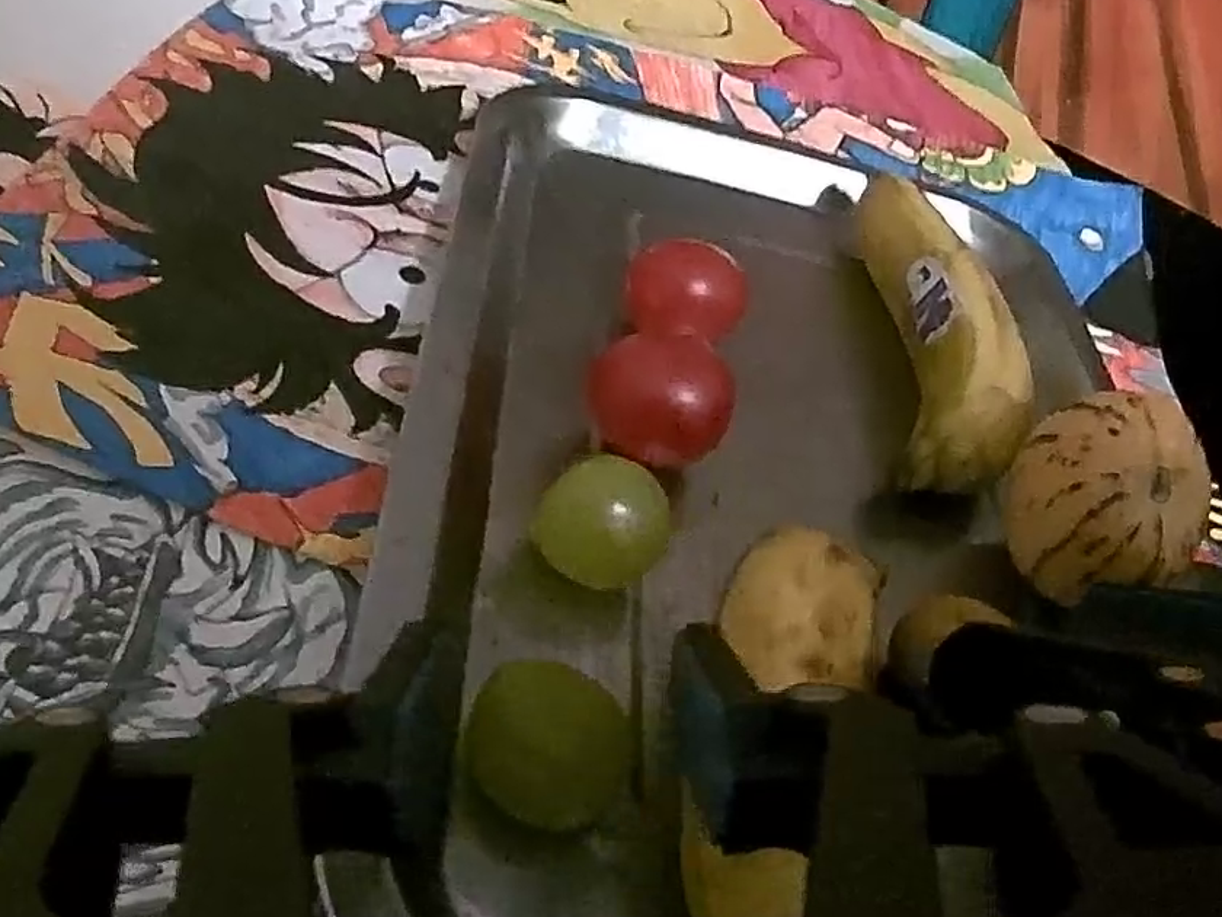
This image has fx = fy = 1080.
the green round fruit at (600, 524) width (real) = 1 inch.
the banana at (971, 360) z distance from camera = 10 inches.
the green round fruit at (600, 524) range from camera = 8 inches.
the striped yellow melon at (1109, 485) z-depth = 8 inches.
